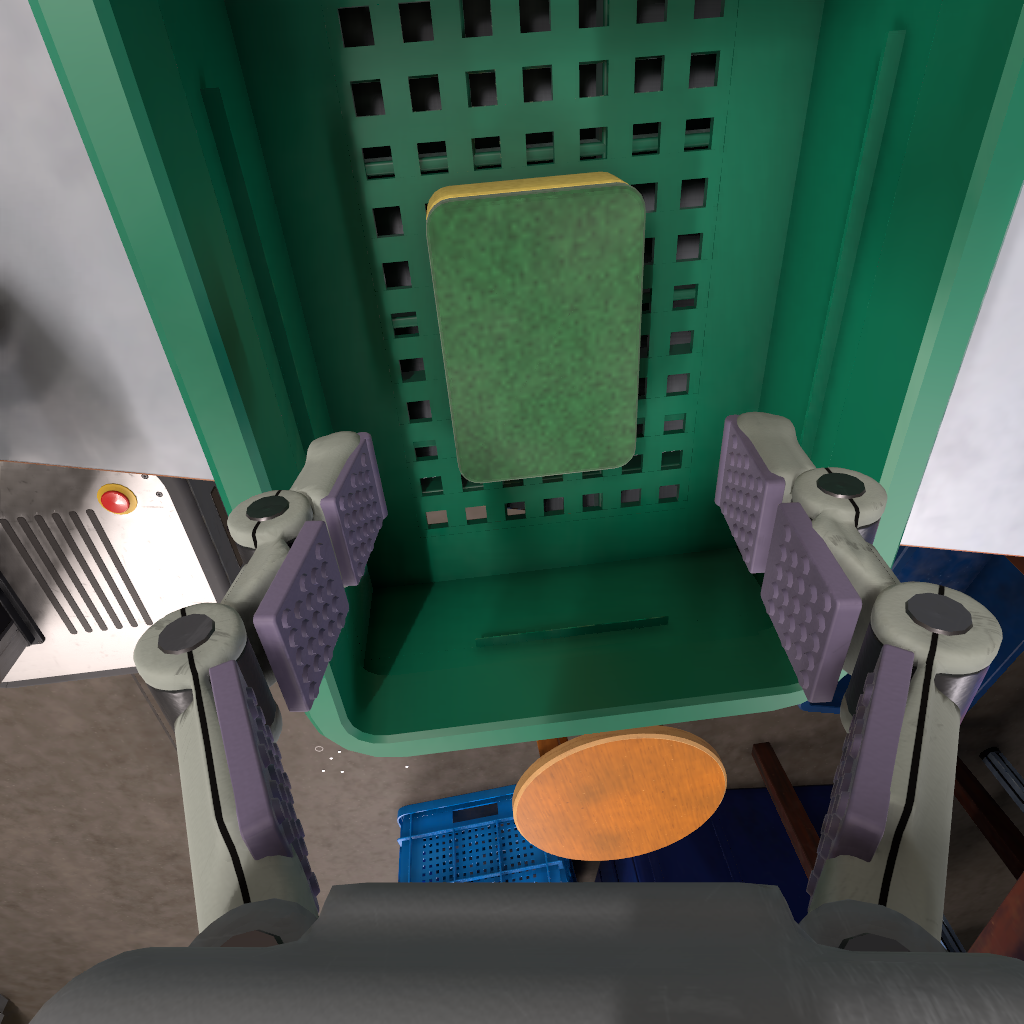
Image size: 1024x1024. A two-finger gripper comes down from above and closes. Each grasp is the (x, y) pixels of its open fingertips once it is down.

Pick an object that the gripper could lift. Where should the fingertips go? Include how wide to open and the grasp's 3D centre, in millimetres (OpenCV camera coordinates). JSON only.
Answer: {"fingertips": [[410, 340], [654, 314]], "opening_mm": 87, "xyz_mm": [8, -66, 231]}

